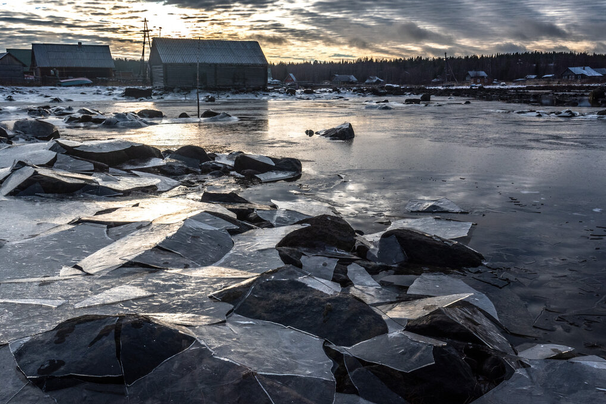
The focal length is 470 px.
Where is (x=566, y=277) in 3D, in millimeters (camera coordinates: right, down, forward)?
(2004, 572, 3648)

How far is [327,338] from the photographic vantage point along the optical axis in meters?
2.36

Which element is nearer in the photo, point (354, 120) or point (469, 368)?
point (469, 368)

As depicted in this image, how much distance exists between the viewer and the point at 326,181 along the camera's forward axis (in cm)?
705

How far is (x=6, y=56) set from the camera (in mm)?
43816

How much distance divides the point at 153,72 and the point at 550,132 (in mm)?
35481

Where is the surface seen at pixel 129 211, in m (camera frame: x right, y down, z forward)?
(-1.69, 0.09, 4.56)

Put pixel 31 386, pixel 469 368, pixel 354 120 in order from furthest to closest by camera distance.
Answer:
pixel 354 120 > pixel 469 368 > pixel 31 386

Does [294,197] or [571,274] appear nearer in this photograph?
[571,274]

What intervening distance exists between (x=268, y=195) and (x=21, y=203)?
9.16 feet

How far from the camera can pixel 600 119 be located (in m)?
17.6

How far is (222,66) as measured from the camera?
40.7m

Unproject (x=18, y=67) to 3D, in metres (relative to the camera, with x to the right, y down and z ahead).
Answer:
(-27.47, -12.95, 45.07)

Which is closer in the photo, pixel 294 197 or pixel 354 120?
pixel 294 197

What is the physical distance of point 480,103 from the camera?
29.7m

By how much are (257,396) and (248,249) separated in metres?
1.85

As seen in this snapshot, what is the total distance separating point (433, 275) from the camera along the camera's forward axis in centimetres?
353

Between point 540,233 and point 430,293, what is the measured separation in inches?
81.7

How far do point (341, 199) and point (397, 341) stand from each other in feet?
12.3

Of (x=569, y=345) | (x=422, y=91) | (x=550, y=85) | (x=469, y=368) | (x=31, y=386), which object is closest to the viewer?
(x=31, y=386)

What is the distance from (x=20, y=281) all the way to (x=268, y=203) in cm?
319

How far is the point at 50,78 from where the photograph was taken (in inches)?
1729

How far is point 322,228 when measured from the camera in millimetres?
4002
